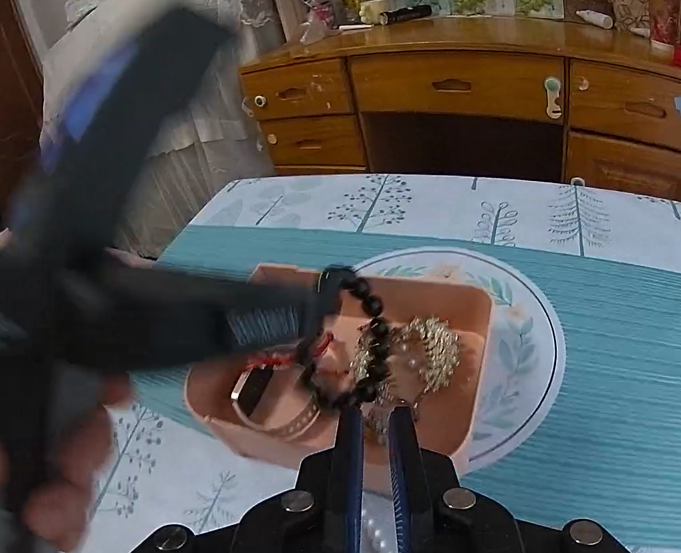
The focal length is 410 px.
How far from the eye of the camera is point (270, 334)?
0.370 feet

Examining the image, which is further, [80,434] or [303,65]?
[303,65]

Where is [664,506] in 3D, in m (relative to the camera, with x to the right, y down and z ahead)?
(0.181, 0.124, 0.148)

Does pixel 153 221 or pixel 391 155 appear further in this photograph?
pixel 153 221

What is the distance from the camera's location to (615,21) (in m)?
0.795

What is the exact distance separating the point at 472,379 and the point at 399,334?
60 millimetres

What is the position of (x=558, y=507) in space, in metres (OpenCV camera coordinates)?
(0.117, 0.123, 0.173)

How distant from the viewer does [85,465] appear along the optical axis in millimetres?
102

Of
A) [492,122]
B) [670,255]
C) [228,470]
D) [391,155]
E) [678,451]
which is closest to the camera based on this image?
[678,451]

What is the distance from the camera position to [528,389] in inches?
9.20

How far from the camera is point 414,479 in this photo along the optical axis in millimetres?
82

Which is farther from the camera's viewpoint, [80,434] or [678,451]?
[678,451]

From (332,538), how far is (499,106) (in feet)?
2.952

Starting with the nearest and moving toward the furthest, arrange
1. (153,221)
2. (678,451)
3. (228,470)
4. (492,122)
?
1. (678,451)
2. (228,470)
3. (492,122)
4. (153,221)

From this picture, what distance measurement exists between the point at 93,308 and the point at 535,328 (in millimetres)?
271

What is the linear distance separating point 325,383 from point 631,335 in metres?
0.222

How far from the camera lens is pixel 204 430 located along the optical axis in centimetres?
27.1

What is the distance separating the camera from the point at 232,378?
0.280 m

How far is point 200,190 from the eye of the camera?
4.283ft

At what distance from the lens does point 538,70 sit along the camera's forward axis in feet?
2.237

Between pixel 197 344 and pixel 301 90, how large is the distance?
1.037 metres

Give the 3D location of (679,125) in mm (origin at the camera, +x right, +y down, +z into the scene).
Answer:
(665, -332, 571)

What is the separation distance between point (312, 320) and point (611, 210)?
361 mm
